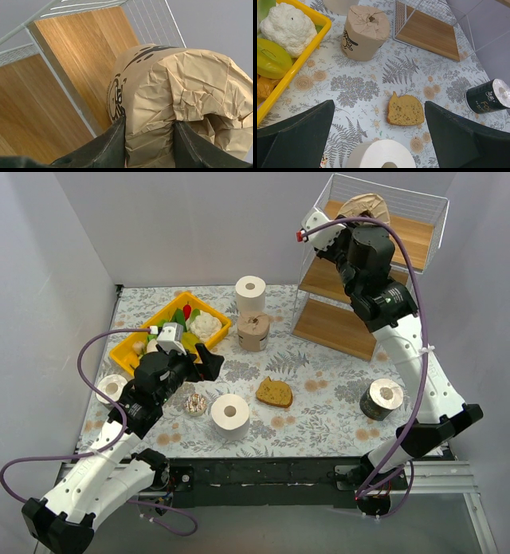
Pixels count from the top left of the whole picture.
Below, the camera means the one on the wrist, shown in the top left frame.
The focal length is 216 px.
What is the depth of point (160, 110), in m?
0.126
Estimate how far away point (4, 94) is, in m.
0.307
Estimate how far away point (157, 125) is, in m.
0.124
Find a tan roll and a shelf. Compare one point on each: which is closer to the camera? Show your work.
Tan roll: pixel (195, 89), depth ≈ 12.8 cm
Shelf: pixel (81, 40), depth ≈ 22.7 cm
Comparison: 12.8 < 22.7
Closer: tan roll
